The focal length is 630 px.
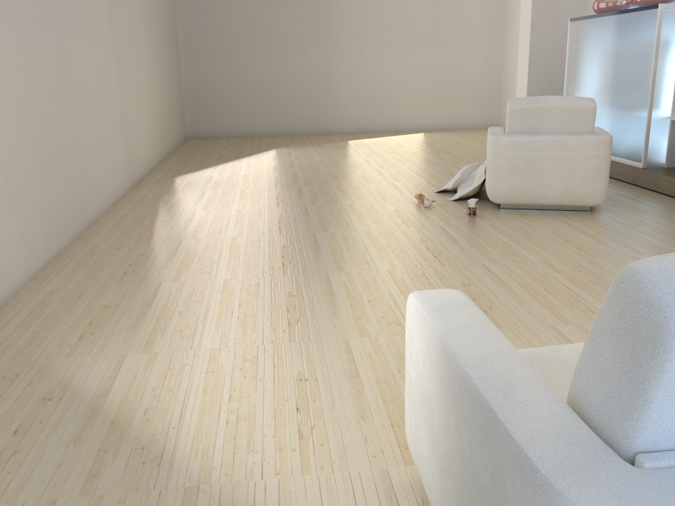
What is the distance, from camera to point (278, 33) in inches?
408

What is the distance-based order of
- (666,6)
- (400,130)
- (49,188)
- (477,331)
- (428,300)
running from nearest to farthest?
(477,331) → (428,300) → (49,188) → (666,6) → (400,130)

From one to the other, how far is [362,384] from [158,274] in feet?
5.63

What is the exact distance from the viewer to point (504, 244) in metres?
4.00

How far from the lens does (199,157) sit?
8.29 m

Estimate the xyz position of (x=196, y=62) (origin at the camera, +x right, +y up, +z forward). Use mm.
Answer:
(-2294, 3113, 10348)

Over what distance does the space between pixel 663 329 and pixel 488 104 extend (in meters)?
10.9

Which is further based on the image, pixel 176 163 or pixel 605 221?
pixel 176 163

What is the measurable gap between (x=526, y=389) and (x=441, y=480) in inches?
15.3

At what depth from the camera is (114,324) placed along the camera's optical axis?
9.45 feet

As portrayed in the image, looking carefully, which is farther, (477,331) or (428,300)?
(428,300)

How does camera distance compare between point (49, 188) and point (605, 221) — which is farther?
point (605, 221)

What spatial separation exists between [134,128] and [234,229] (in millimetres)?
2620

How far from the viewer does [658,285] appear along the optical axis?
817mm

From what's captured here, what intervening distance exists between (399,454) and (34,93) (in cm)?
311

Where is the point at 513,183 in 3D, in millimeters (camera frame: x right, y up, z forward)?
(1336, 528, 4785)

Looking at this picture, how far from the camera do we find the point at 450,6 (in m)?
10.5

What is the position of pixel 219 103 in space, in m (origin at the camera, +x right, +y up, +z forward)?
(-1.97, 2.49, 10.56)

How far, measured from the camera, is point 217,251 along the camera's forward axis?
3995 millimetres

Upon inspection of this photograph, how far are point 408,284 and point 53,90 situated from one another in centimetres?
261

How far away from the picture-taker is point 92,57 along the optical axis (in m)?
5.04

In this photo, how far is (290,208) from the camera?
16.9 feet

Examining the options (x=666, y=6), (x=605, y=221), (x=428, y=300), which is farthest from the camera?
(x=666, y=6)
